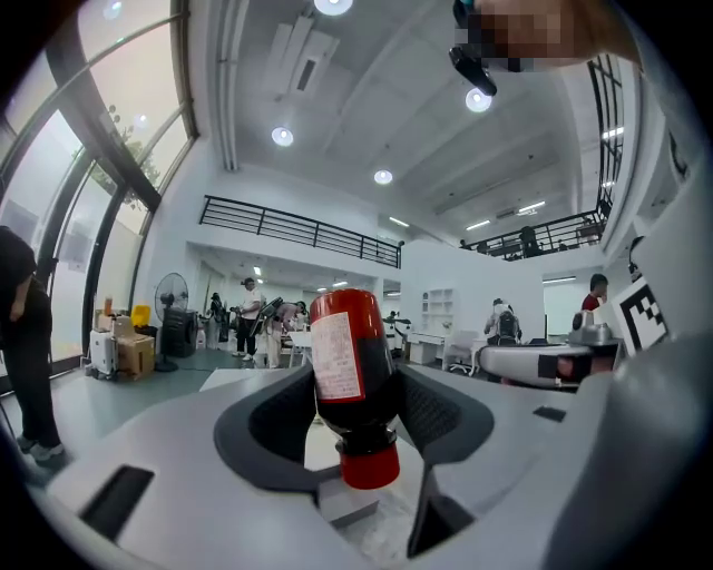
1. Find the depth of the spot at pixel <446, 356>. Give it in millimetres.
3416 millimetres
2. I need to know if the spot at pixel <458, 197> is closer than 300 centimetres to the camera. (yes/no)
No
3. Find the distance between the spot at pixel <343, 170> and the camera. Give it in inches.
202.4 inches
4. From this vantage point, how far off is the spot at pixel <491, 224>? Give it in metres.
6.725 metres
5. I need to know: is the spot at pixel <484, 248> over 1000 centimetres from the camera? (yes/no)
No
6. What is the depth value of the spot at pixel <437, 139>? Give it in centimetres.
376.3 centimetres
